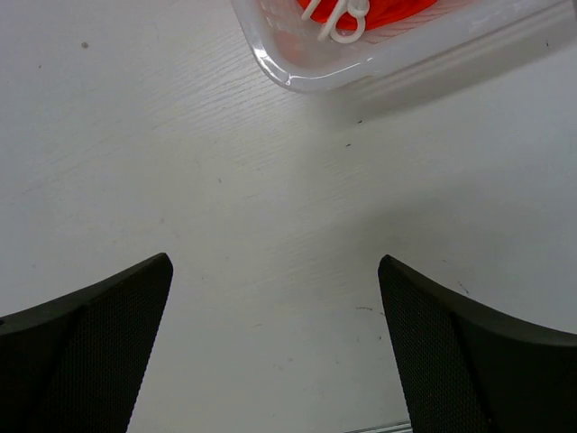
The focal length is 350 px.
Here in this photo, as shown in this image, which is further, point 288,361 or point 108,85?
point 288,361

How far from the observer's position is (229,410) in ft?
1.367

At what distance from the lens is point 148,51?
1.060 ft

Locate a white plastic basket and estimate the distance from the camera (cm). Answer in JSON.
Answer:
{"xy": [297, 79], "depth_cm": 20.7}

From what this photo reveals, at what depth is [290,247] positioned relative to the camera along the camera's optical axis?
34.9 centimetres

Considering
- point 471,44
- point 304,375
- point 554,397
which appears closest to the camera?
point 554,397

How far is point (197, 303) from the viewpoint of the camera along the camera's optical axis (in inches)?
15.13

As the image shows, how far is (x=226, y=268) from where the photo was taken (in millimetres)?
367

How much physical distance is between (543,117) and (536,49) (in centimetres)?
5.3

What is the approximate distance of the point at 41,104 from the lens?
1.163 ft

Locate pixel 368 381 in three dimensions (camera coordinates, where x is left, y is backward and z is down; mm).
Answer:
(-85, -374, 170)

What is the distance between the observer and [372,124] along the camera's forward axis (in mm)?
307

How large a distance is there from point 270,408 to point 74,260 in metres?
0.281

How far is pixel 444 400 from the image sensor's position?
8.8cm

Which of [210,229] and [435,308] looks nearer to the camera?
[435,308]

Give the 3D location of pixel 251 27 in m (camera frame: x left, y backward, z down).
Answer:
(0.021, -0.204, -0.113)

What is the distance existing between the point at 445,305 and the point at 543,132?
274mm

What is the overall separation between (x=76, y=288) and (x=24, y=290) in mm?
73
